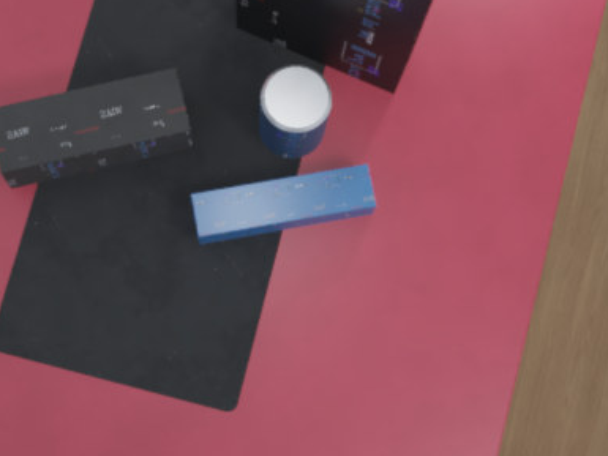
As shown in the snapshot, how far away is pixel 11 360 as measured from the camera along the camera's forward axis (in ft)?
4.529

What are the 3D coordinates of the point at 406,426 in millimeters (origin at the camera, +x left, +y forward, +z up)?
(-109, 1389, -212)

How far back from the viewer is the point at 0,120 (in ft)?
4.468

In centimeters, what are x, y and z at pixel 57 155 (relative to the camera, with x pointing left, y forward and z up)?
(25.9, 135.7, 7.6)

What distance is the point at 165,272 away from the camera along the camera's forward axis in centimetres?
140.9

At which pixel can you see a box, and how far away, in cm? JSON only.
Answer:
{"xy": [90, 128], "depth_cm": 136.5}

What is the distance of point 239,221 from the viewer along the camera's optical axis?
1.384m

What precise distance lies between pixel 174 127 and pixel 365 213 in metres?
0.230

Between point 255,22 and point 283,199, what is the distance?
0.203 m

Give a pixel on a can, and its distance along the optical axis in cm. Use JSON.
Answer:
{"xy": [294, 111], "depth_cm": 134.1}

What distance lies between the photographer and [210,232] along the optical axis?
1.380 metres

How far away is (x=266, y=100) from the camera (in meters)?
1.341

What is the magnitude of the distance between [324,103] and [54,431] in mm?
448

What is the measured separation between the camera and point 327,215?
1395mm

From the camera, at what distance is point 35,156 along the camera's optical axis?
4.447 feet
